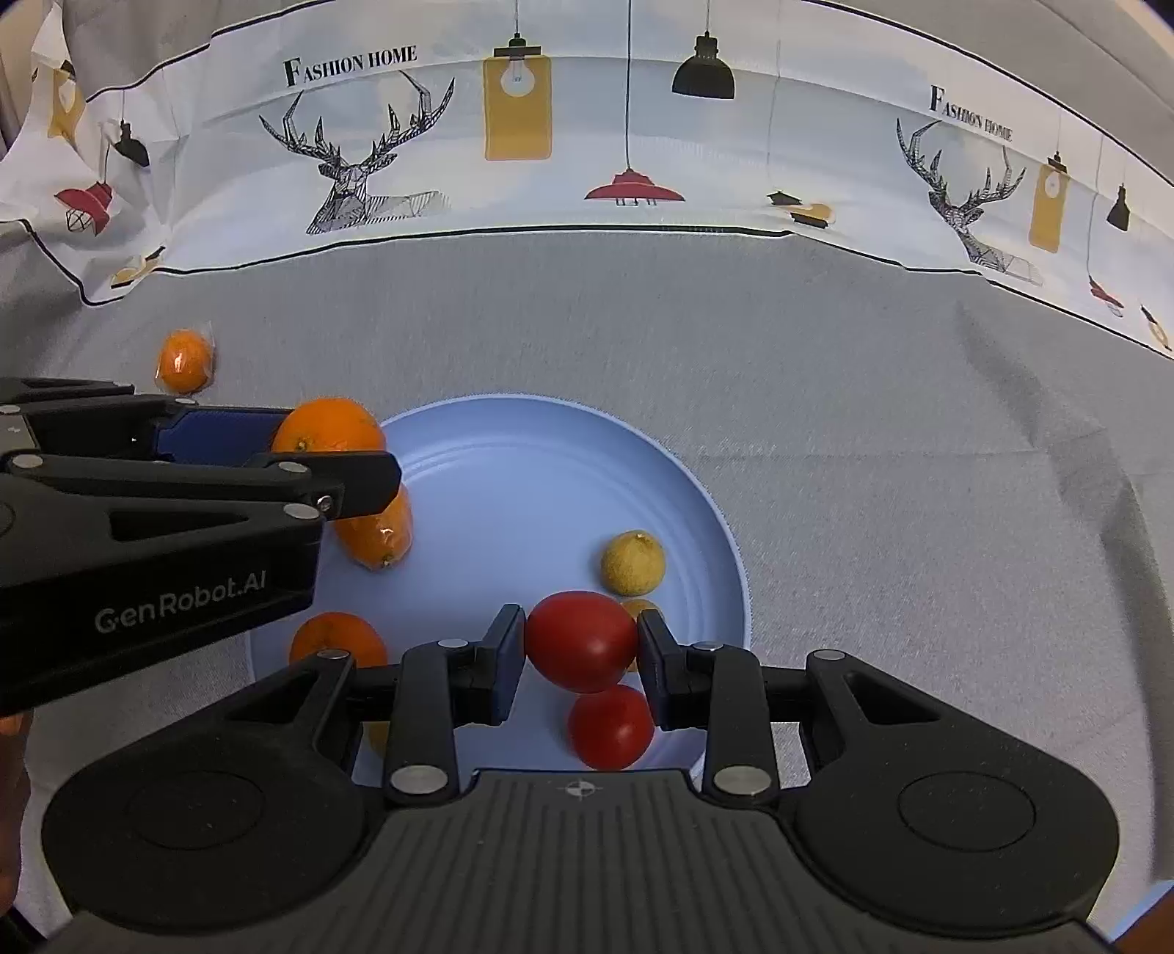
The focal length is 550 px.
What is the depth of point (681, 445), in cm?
27.0
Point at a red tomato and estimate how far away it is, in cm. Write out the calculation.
Position in the image: (580, 637)
Edges: (581, 591), (581, 692)
Span in the image = 692 - 591 = 101 px
True span ≈ 2.6 cm
Distance = focal length · true span / span in the image = 550 · 2.6 / 101 = 14.2 cm
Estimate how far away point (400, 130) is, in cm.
41.2
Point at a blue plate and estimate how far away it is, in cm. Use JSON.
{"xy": [519, 485], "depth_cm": 24.8}
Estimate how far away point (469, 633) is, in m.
0.213
